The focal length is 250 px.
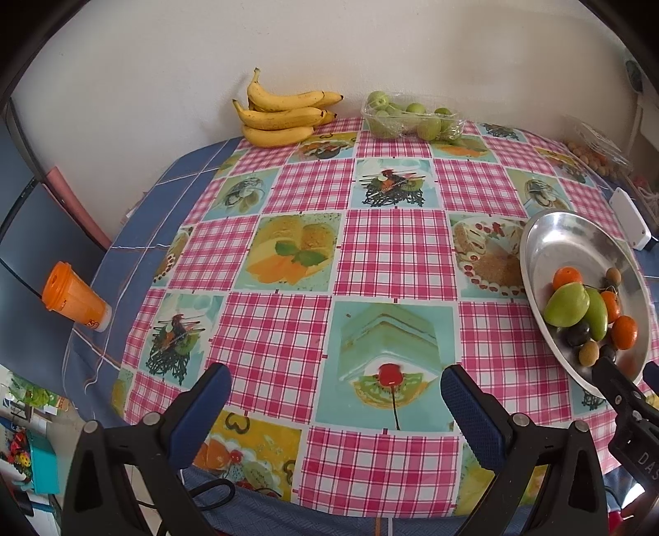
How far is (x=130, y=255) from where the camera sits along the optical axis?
1.223ft

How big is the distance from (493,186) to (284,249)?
0.985 ft

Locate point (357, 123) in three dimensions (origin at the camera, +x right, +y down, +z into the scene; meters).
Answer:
(0.049, -0.349, 0.442)

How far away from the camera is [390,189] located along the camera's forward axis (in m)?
0.311

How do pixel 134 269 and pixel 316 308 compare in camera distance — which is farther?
pixel 134 269

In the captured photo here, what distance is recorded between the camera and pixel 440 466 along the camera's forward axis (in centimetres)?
14.7

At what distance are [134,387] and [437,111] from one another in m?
0.665

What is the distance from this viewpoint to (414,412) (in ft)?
0.576

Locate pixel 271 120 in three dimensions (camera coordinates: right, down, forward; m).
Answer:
(-0.123, -0.331, 0.401)

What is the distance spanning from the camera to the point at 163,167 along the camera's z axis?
611 mm

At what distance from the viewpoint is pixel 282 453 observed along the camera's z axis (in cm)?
17.4

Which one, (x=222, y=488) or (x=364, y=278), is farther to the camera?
(x=364, y=278)

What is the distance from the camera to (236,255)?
0.990ft

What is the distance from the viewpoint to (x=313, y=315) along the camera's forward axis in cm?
23.8

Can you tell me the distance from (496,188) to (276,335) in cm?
34.2

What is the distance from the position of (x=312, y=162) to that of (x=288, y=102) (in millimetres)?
161

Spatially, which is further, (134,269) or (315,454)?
(134,269)
